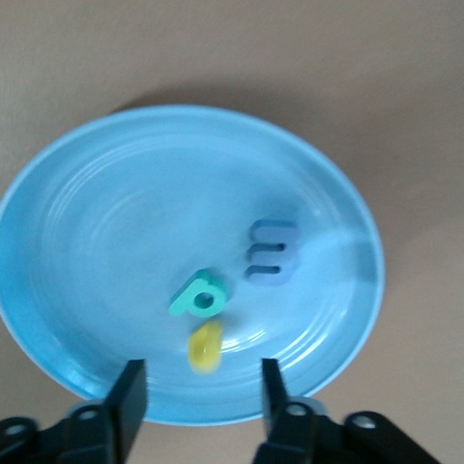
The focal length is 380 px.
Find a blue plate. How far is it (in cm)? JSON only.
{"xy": [89, 212], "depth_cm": 18.6}
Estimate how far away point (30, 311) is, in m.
0.201
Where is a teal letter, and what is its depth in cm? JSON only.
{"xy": [199, 295], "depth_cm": 21.0}
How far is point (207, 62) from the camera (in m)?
0.158
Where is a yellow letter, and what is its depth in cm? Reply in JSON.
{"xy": [205, 346], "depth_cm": 21.9}
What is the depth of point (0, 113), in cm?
16.8
